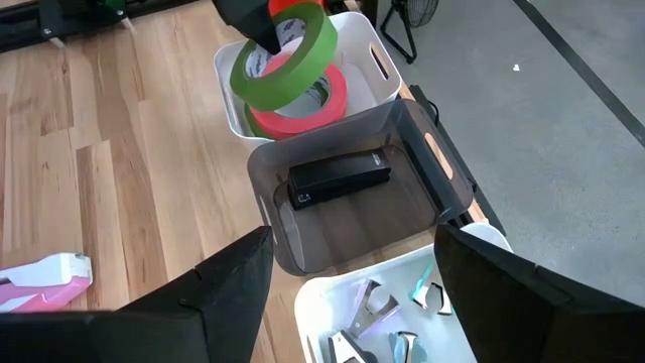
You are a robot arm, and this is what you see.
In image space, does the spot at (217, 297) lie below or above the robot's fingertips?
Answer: In the picture, the spot at (217, 297) is below the robot's fingertips.
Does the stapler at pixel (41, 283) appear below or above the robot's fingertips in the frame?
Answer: In the frame, the stapler at pixel (41, 283) is below the robot's fingertips.
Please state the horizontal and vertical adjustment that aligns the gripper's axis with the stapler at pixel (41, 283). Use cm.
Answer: Move 30.4 cm left and 15.7 cm down.
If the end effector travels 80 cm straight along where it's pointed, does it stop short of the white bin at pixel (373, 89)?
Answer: no
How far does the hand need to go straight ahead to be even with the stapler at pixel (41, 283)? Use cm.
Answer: 17.5 cm in the pointing direction.
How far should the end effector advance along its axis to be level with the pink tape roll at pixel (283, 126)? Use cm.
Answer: About 27.6 cm along the axis.
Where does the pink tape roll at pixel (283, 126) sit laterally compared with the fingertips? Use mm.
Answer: Approximately 62 mm left.
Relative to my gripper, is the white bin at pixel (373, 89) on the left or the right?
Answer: I'm going with right.
